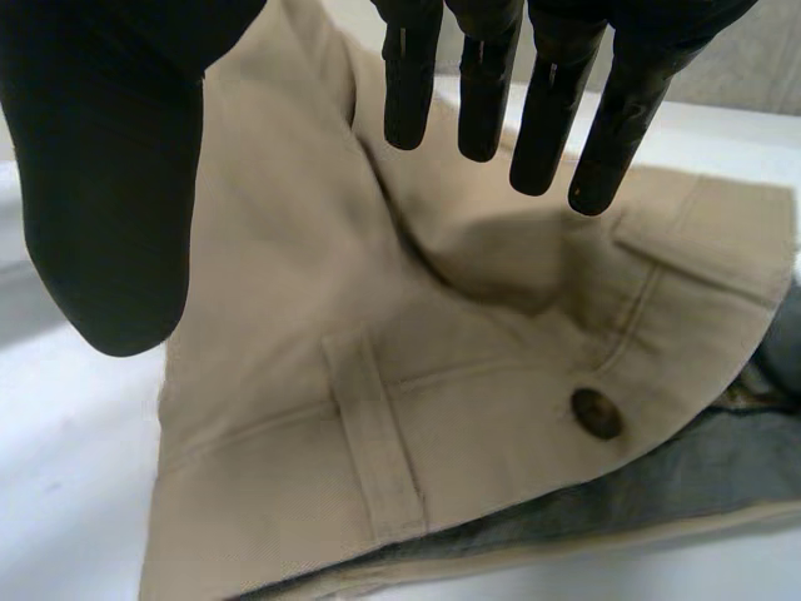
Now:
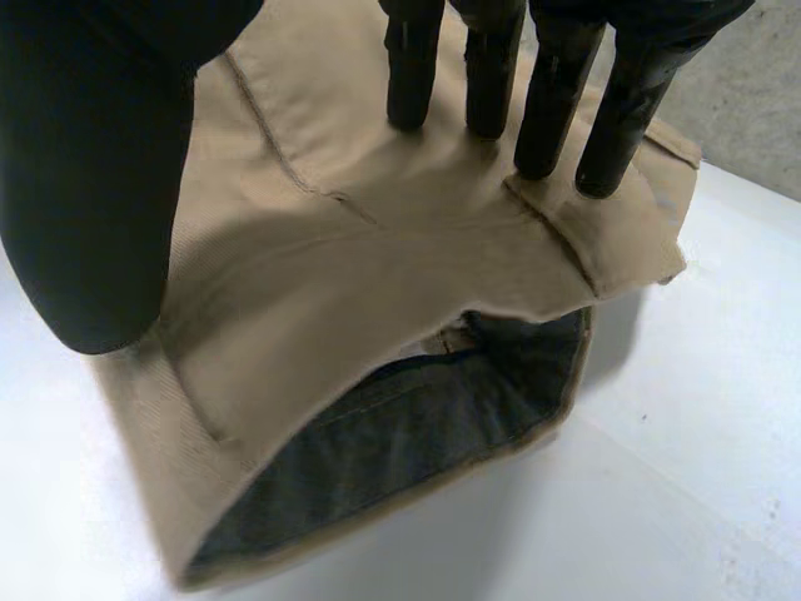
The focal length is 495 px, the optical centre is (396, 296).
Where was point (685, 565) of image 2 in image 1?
out of view
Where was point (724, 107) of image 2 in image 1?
out of view
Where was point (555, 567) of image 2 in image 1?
out of view
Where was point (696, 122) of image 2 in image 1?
out of view
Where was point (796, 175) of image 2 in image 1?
out of view
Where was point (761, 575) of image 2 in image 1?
out of view
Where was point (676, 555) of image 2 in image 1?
out of view
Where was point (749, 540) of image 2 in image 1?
out of view
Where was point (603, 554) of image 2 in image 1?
out of view
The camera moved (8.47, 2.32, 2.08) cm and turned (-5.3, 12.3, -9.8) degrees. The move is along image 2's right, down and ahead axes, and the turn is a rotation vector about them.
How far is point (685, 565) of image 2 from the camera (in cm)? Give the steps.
Match in image 1: out of view, so can't triangulate
Estimated depth ≈ 14.6 cm
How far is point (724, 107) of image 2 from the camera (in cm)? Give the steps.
Match in image 1: out of view, so can't triangulate
Estimated depth ≈ 56.4 cm
